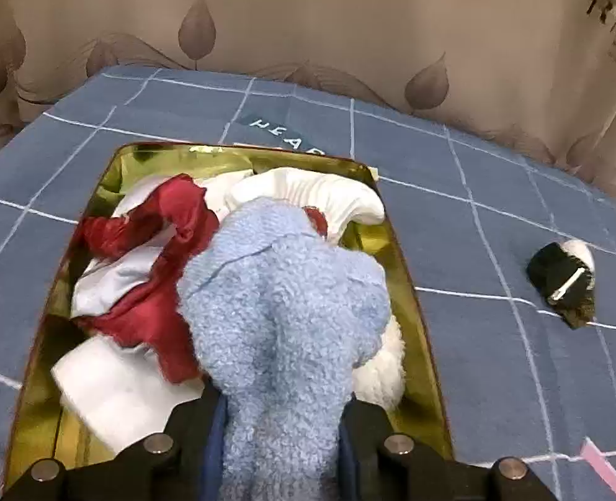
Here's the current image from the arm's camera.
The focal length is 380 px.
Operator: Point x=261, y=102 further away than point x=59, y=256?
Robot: Yes.
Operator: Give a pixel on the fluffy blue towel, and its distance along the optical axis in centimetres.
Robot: x=283, y=324, 9.6 centimetres
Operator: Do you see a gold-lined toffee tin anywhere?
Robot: Yes.
